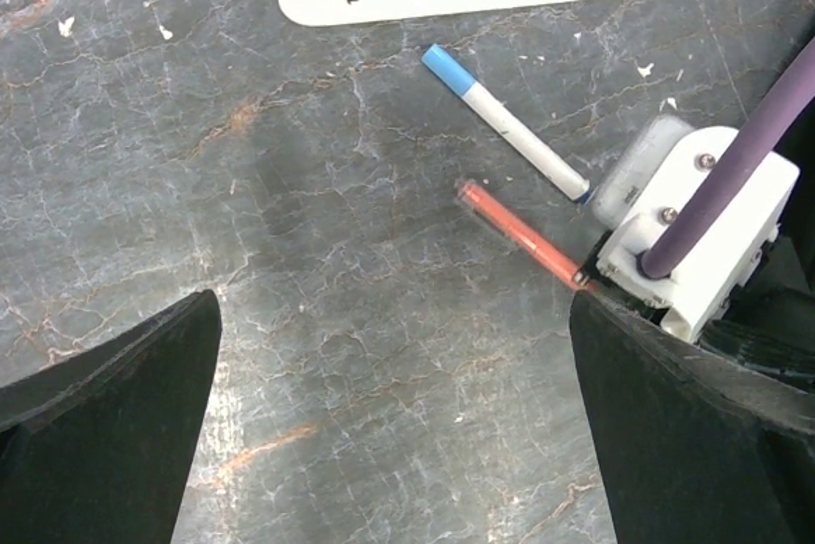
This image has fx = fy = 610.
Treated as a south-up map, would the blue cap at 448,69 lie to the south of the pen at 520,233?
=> yes
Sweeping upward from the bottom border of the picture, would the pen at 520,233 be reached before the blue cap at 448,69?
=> yes
